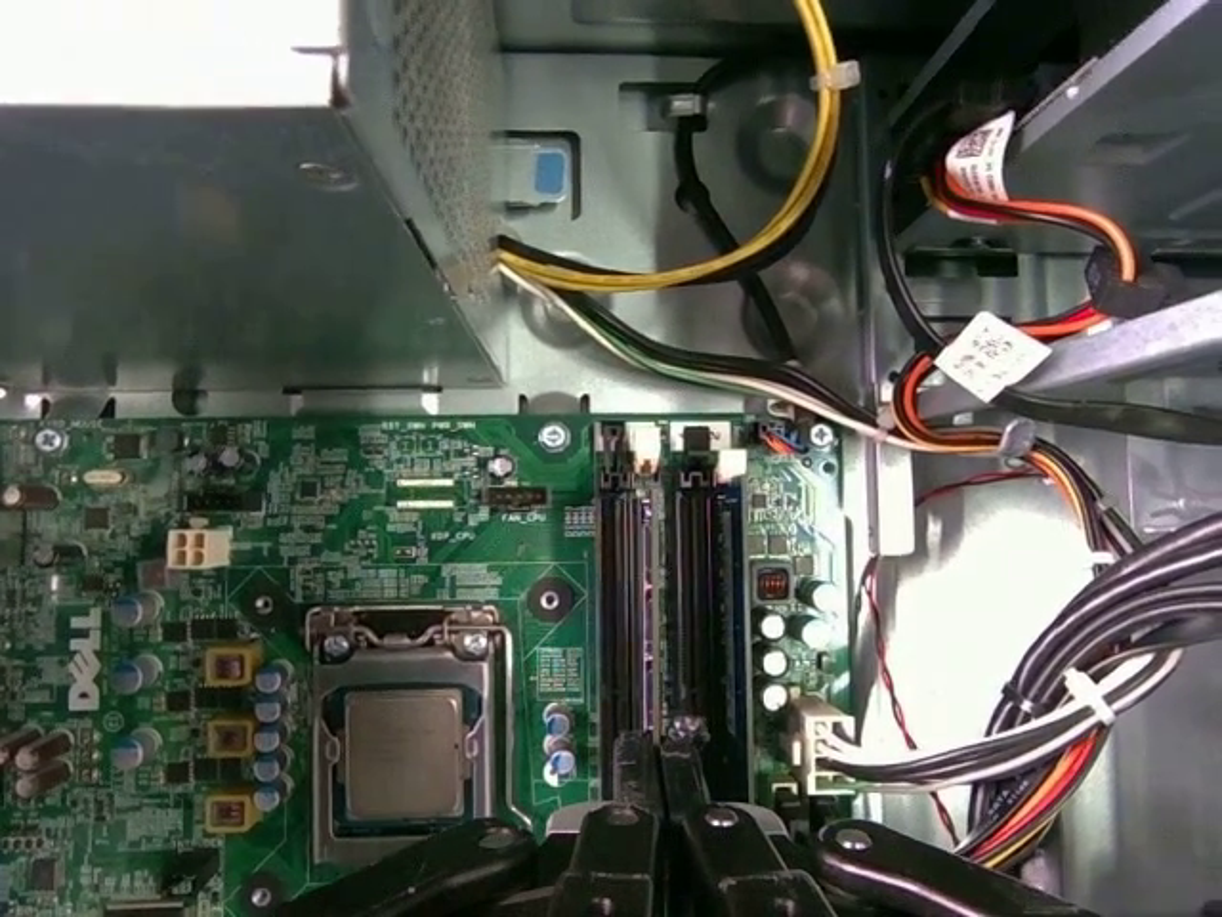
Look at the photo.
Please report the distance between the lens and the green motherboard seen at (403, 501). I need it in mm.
201 mm, roughly.
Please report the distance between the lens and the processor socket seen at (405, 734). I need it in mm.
193 mm, roughly.
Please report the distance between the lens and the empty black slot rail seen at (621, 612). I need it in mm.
200 mm, roughly.
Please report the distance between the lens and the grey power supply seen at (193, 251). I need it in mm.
97 mm, roughly.
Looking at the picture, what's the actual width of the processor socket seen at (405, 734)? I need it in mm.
Just about 31 mm.
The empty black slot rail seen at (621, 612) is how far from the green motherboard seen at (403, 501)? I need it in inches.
About 2.5 in.
